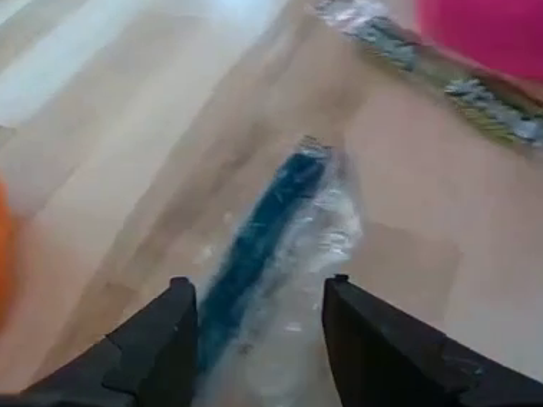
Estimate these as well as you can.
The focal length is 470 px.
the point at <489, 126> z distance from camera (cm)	15.6
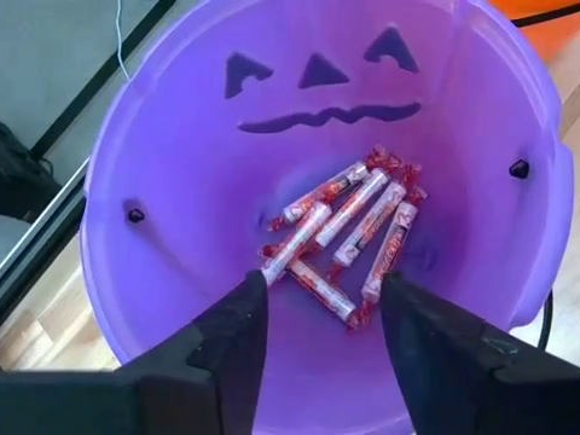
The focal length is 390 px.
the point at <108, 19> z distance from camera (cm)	156.2
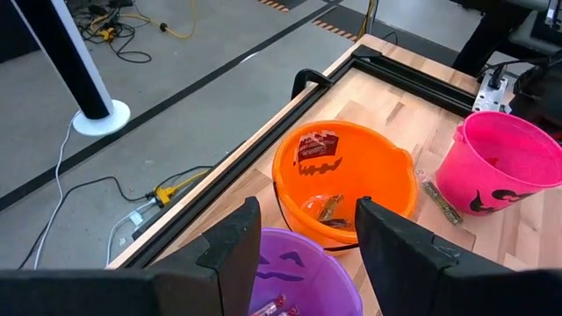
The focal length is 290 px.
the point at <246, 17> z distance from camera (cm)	258.1
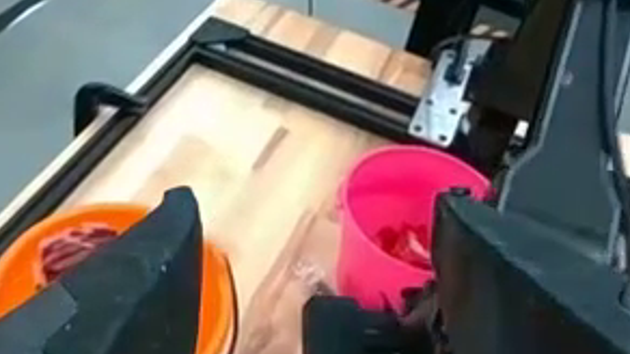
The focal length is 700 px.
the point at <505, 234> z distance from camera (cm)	9.3
